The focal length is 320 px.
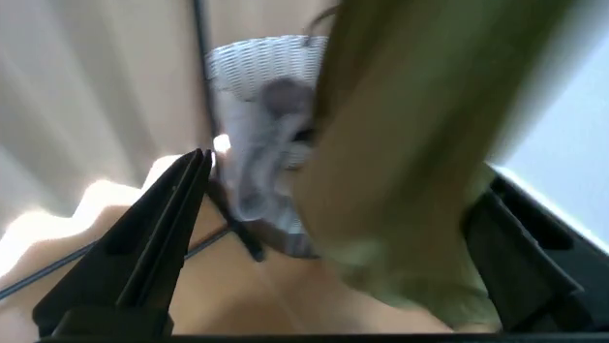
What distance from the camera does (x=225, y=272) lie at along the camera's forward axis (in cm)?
80.2

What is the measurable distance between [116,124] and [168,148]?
0.625 feet

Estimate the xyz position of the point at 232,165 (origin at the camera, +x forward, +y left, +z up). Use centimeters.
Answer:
(47.5, 10.8, 1.0)

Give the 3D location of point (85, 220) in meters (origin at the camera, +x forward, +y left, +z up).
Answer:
(0.813, 0.572, -0.128)

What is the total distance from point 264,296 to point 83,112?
1.886 feet

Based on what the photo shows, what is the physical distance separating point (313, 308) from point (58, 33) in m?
0.763

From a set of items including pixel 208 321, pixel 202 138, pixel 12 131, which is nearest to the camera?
pixel 12 131

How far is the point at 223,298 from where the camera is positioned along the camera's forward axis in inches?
30.11

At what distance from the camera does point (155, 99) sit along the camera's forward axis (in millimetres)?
748

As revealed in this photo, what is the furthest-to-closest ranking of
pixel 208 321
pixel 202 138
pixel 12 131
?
pixel 202 138
pixel 208 321
pixel 12 131

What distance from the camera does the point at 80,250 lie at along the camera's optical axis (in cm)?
77.2

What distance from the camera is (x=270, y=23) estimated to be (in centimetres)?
79.7

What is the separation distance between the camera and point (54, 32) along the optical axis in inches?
19.71

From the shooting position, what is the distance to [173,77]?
2.383ft

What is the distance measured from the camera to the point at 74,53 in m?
0.545

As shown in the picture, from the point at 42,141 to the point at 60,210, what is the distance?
0.651ft

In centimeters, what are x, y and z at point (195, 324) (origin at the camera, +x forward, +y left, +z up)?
(72.2, 25.3, -35.2)

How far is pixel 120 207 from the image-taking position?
0.858m

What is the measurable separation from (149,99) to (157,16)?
0.657 ft

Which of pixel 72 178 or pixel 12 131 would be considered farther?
pixel 72 178

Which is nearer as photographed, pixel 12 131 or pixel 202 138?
pixel 12 131

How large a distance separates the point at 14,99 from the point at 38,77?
6.3 cm

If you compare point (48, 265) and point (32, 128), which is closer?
point (32, 128)
